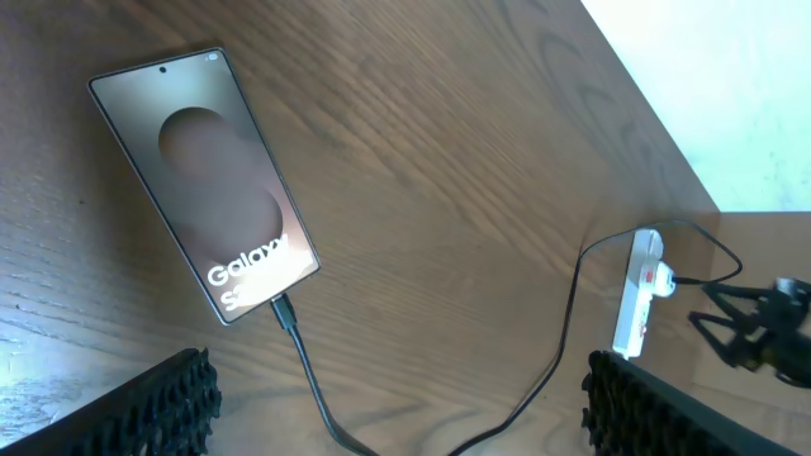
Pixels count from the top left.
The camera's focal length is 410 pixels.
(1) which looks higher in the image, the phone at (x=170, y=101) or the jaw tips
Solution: The phone at (x=170, y=101) is higher in the image.
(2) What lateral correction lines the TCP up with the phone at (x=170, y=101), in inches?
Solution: Roughly 5.5 in to the left for the phone at (x=170, y=101).
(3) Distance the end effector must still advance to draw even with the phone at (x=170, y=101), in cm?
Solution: That'd be 17.6 cm.
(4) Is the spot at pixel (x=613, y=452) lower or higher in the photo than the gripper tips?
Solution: The spot at pixel (x=613, y=452) is lower in the photo.
